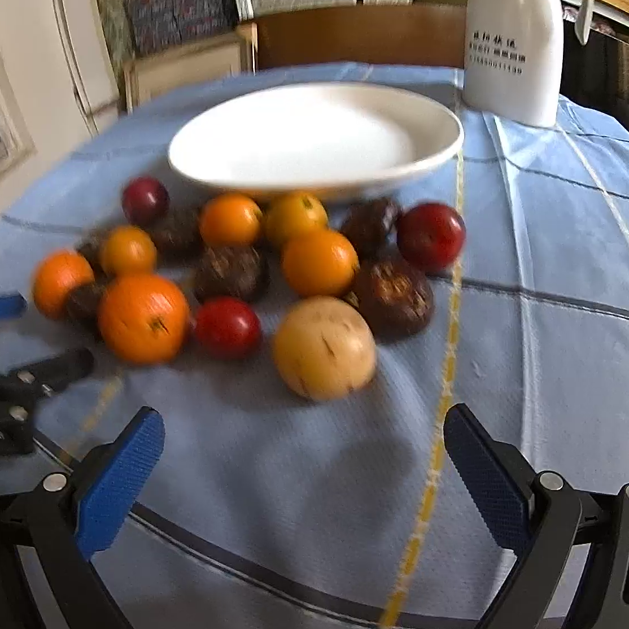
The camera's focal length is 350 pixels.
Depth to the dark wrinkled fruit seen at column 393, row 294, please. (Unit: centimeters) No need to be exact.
15 centimeters

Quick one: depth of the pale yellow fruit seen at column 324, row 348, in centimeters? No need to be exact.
13 centimeters

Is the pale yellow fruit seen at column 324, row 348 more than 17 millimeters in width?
Yep

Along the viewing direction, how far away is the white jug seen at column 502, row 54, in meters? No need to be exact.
0.28 meters

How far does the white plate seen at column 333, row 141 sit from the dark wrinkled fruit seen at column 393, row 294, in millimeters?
213 millimeters

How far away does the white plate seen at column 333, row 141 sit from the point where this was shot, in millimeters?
300 millimeters

